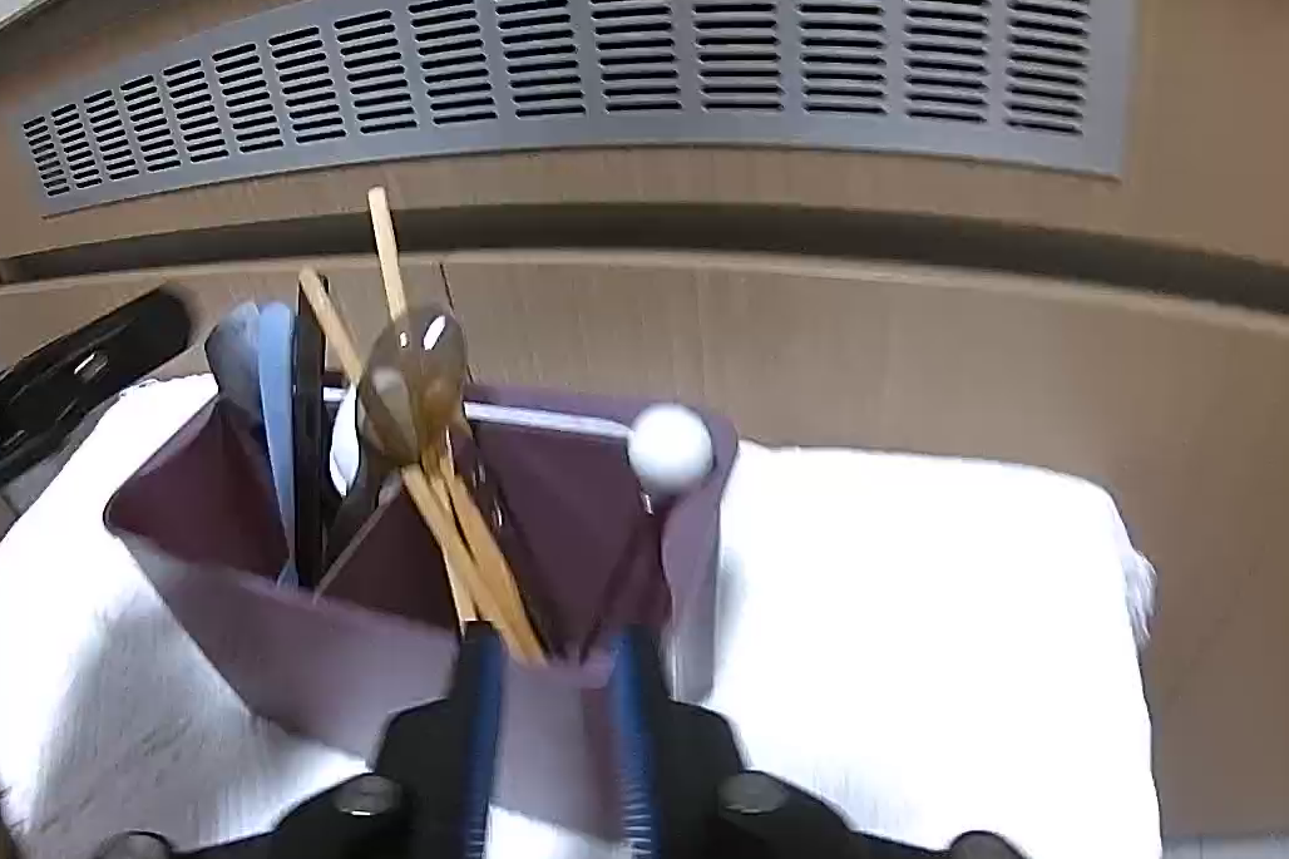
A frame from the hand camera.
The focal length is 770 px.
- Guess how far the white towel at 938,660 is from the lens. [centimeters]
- 24 cm
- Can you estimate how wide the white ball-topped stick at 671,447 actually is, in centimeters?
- 2 cm
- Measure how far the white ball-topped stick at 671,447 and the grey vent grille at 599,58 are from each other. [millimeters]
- 160 mm
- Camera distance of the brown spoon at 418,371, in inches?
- 8 in
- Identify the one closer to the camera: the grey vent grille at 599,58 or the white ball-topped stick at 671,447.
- the white ball-topped stick
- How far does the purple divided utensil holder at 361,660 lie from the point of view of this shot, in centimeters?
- 19 cm
